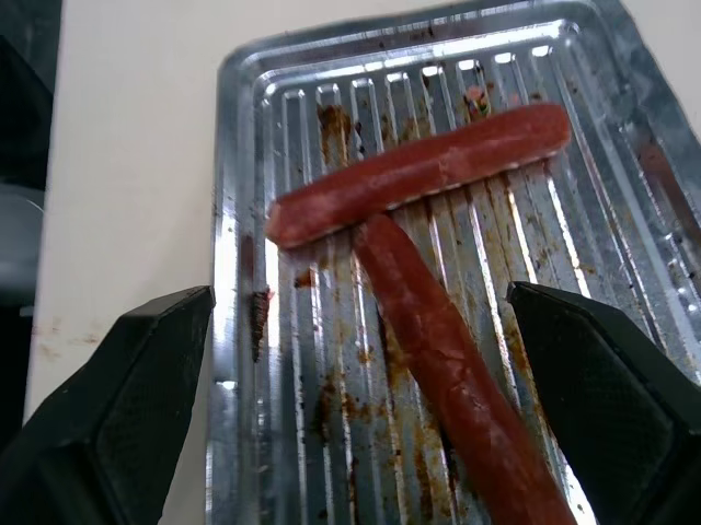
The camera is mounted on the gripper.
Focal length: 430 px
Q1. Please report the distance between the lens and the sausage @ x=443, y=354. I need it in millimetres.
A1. 114 millimetres

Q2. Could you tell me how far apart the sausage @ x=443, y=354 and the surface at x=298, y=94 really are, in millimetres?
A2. 109 millimetres

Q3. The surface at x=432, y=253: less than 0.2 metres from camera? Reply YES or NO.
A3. YES

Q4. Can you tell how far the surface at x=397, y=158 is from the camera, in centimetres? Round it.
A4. 13 centimetres

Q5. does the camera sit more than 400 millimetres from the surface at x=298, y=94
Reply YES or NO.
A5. NO

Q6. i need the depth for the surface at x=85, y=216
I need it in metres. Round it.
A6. 0.16 metres

